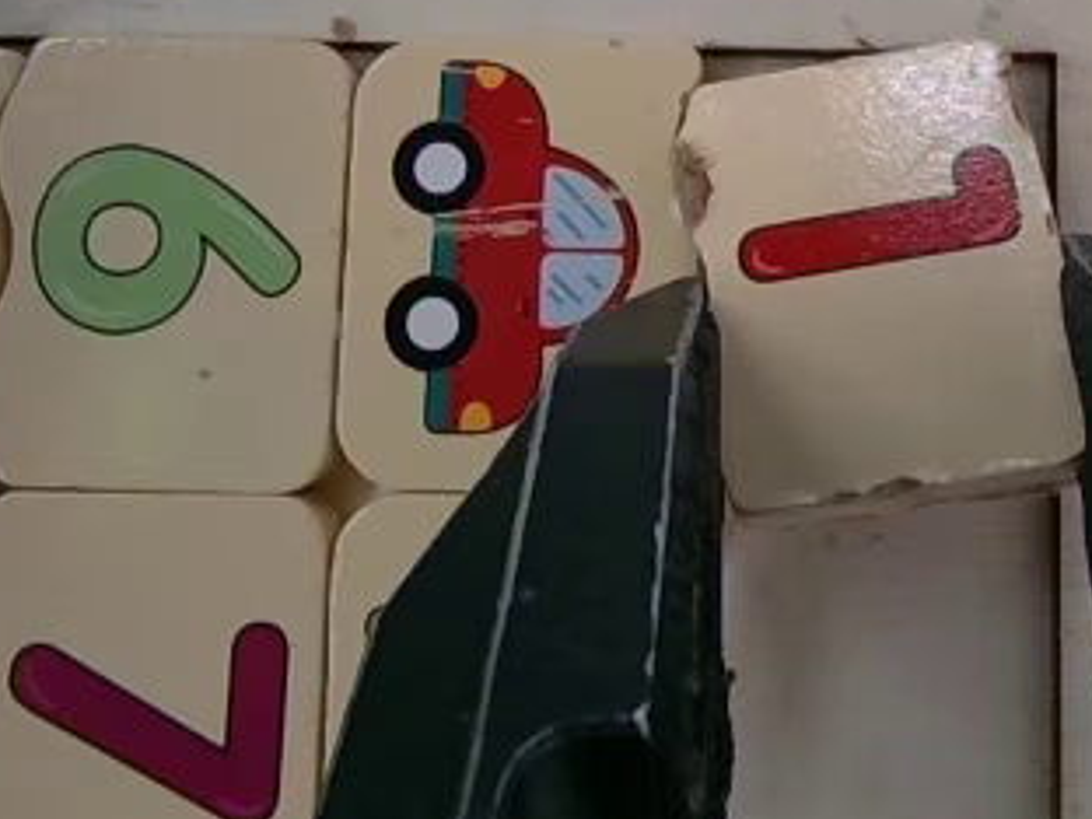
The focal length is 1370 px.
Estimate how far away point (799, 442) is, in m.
0.096
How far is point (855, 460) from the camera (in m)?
0.095
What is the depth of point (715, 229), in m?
0.101
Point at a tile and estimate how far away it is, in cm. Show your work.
Pixel: (162, 341)
Endpoints: (150, 488), (172, 44)
Size in pixels = sqrt((172 - 150)^2 + (488 - 44)^2) = 445 px
Real size: about 3.6 cm
Depth = focal length * real size / size in pixels = 1370 * 3.6 / 445 = 11.1 cm
